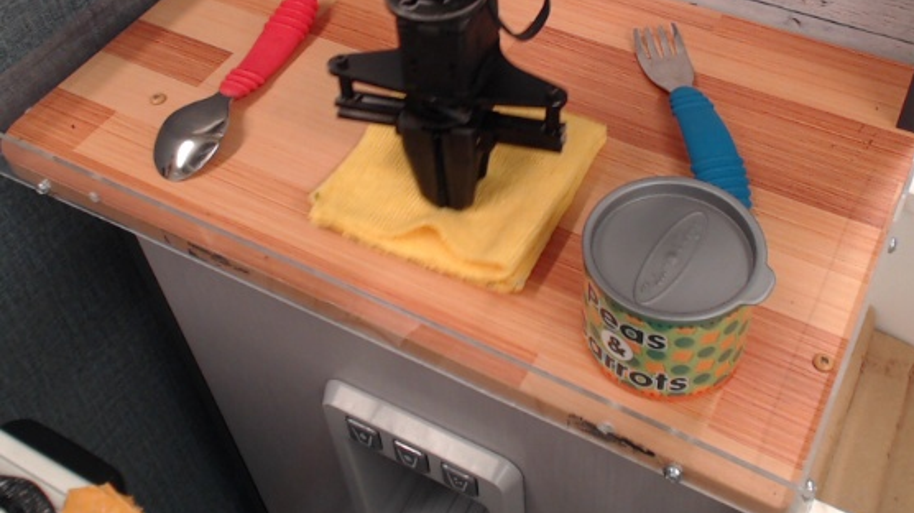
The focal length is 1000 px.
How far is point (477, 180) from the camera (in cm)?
43.2
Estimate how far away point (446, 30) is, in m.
0.384
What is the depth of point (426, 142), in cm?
42.4
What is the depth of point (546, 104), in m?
0.402
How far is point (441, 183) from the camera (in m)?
0.454
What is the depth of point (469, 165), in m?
0.425
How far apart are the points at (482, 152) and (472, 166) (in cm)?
1.0
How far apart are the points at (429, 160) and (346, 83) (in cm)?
4.9
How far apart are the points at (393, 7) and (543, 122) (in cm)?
8.2
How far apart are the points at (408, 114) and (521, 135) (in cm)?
4.9
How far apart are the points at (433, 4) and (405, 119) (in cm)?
6.3
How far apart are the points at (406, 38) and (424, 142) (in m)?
0.052
